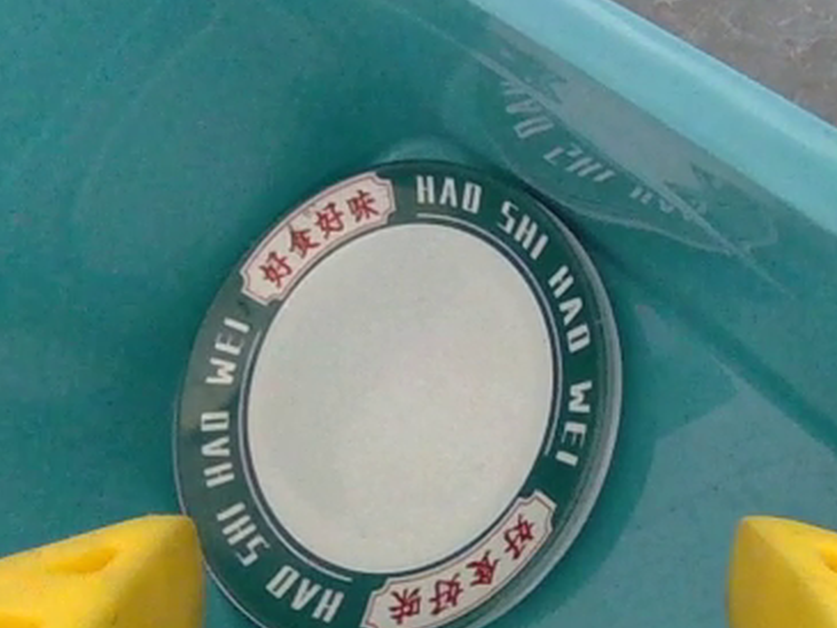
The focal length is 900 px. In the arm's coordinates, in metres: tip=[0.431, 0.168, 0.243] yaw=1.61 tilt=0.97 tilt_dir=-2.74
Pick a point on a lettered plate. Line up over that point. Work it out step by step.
Lettered plate: pixel (402, 397)
Going straight down, the gripper lands at: (801, 607)
Gap right in the image ≈ -0.129 m
Gap up in the image ≈ 0.074 m
Image right, in the arm's axes = (cos(yaw), sin(yaw)) = (cos(1.61), sin(1.61)) = (-0.039, 0.999)
Image up, in the arm's axes = (-sin(yaw), cos(yaw)) = (-0.999, -0.039)
Move = gap right * image right + gap up * image up = -0.129 * (-0.039, 0.999) + 0.074 * (-0.999, -0.039) = (-0.069, -0.132) m
New position = tip + move = (0.431, 0.168) + (-0.069, -0.132) = (0.362, 0.036) m
Distance to move = sqrt((-0.069)^2 + (-0.132)^2) = 0.149 m
Already lined up (within 0.02 m)? 0.149 >= 0.02, so no
